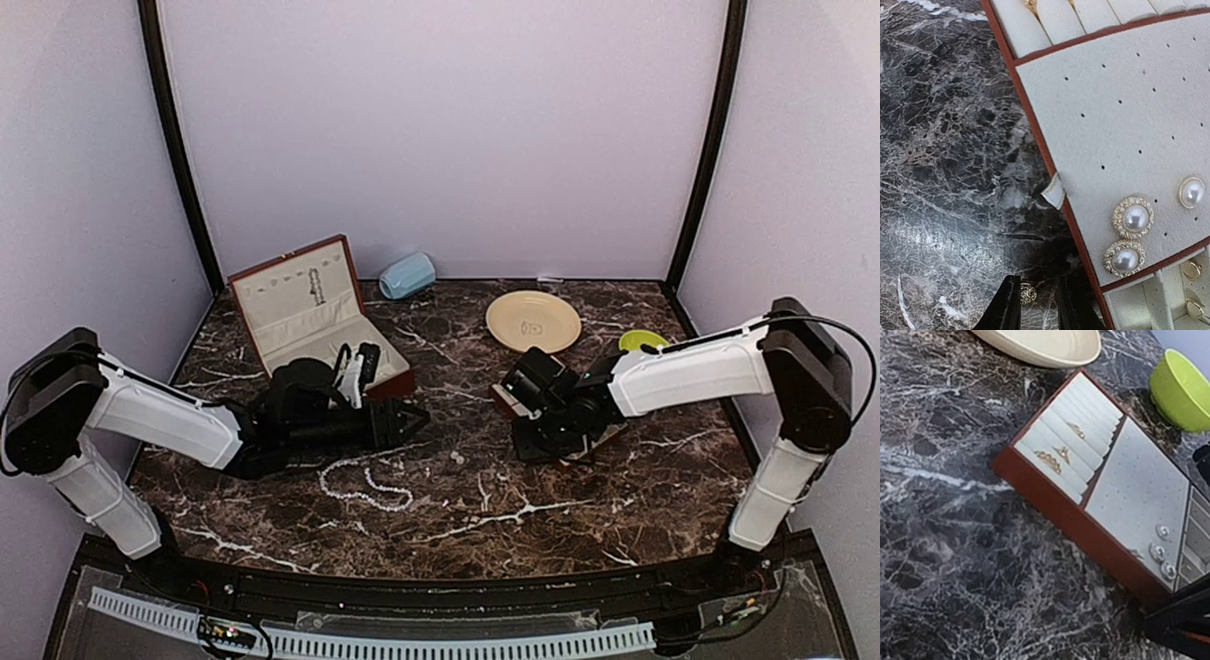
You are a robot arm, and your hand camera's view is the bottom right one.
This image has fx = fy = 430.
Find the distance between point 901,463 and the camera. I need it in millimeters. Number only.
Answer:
234
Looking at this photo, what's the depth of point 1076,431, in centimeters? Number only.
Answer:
31.3
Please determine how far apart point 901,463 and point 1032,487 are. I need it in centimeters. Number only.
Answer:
8.4
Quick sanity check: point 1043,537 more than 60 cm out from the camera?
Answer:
No
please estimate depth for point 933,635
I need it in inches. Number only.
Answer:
7.6
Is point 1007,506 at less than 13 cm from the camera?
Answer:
No
